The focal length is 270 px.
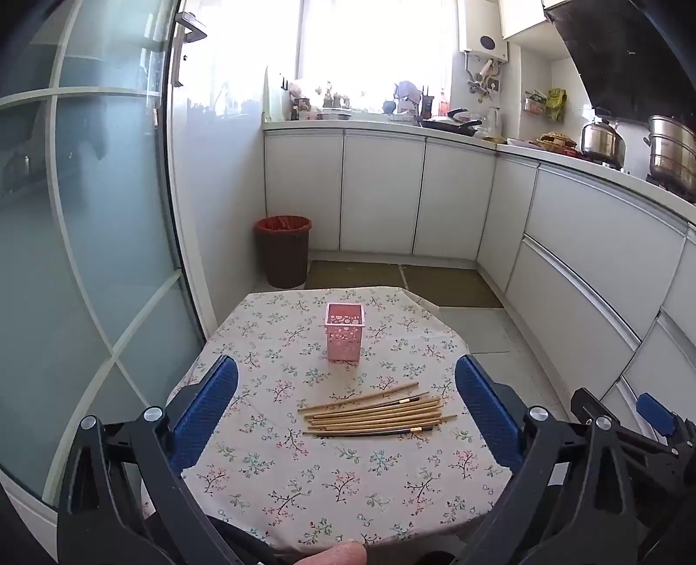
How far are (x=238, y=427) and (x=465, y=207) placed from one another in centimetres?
138.6

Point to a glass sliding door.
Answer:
[87,260]

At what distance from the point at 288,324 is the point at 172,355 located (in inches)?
11.39

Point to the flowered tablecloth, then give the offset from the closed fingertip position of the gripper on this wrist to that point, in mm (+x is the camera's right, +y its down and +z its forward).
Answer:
(278, 473), offset (-106, 255, 194)

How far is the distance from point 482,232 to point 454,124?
2.039ft

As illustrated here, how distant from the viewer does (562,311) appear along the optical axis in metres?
0.711

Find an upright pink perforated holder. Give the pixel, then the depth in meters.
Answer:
(344, 333), 0.510 meters

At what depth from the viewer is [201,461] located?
0.313 m

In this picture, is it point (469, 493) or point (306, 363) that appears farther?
point (306, 363)

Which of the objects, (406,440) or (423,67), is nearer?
(406,440)

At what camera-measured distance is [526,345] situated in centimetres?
94.9

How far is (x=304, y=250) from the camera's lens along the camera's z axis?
1233mm

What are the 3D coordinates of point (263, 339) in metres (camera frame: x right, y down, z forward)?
(-0.195, 0.129, 0.593)

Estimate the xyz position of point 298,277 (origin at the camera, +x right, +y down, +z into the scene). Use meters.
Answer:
(-0.239, -0.034, 1.272)

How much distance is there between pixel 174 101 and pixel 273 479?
2.196 feet

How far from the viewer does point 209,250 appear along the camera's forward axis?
800 millimetres

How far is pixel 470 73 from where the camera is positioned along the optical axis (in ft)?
4.163

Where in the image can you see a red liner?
(283, 224)

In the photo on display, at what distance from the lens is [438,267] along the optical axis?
1.521 metres

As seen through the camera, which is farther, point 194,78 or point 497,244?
point 497,244

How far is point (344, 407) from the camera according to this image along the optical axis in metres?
0.450
